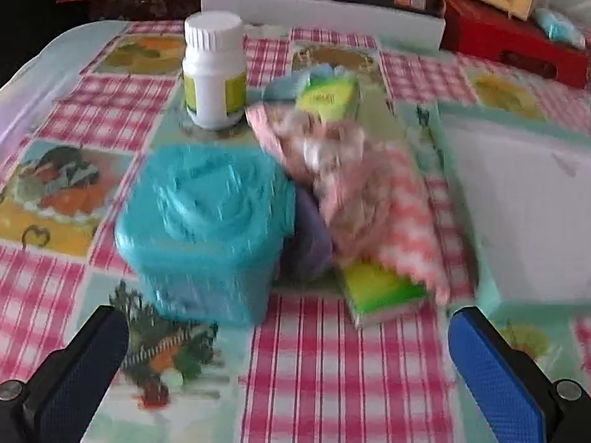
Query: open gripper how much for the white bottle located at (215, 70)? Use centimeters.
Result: 5.7 centimeters
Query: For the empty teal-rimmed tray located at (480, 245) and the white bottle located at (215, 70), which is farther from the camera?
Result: The white bottle
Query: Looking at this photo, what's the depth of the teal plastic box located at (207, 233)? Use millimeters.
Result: 165 millimeters
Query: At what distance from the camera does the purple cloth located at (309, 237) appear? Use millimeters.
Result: 204 millimeters
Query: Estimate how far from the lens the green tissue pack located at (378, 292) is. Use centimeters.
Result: 22.0 centimeters
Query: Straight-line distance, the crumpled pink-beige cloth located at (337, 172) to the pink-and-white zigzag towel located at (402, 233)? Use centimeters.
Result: 5.9 centimeters
